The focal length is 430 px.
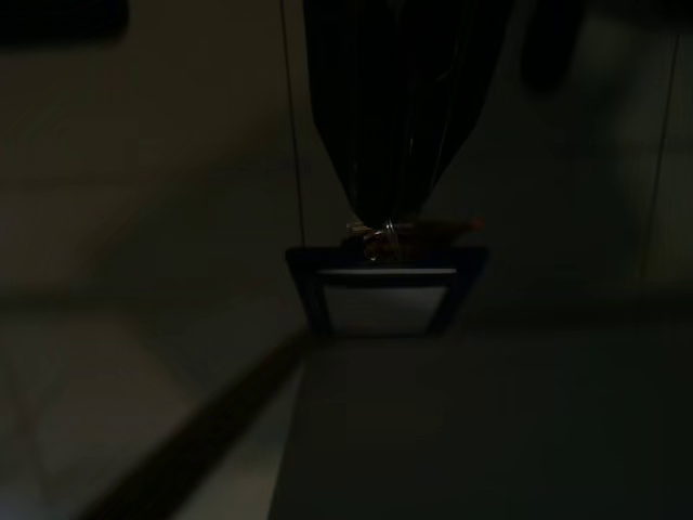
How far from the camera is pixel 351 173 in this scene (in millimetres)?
84

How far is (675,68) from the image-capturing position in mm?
624

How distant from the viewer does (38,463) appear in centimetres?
96.9

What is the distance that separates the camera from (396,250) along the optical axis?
0.133 meters

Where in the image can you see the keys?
(383, 239)

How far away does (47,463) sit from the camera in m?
0.967

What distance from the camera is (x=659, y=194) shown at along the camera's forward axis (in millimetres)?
671

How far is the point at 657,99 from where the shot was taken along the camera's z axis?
24.98 inches
